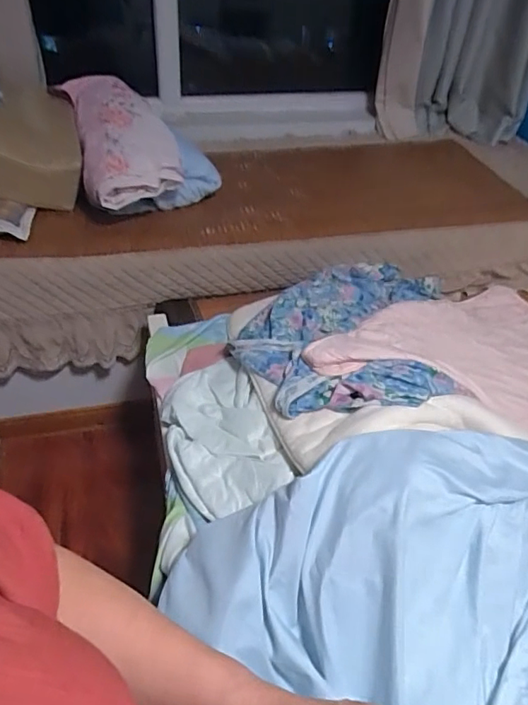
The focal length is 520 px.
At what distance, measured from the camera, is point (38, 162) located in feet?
4.24

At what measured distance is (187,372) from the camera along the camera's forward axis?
1204mm

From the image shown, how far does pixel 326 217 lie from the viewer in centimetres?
148.7

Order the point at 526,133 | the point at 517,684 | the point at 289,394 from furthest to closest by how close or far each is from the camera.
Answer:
1. the point at 526,133
2. the point at 289,394
3. the point at 517,684

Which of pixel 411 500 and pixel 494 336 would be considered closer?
pixel 411 500

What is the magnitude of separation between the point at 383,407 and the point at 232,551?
13.52 inches

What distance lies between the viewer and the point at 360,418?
0.89 meters

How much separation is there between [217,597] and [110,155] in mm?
1031

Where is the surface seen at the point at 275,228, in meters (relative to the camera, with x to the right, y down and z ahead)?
(0.030, -0.336, 1.411)

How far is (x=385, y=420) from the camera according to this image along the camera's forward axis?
2.907 feet

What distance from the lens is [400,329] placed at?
1.14m

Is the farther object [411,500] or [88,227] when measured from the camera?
[88,227]

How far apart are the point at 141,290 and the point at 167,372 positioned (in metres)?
0.27

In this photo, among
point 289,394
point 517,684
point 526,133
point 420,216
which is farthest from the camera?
point 526,133

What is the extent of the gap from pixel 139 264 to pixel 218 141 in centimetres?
73.8

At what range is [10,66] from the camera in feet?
4.85

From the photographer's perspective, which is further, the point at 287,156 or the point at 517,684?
the point at 287,156

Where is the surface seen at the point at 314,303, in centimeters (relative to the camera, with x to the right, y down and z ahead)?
(11.9, -11.6, 124.1)

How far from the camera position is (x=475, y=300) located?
1614 mm

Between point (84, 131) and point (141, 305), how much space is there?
50.8 centimetres

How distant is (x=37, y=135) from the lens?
137.0cm

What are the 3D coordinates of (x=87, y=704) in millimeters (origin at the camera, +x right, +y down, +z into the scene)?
(-87, 174, 255)

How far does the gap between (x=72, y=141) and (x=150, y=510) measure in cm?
110.1
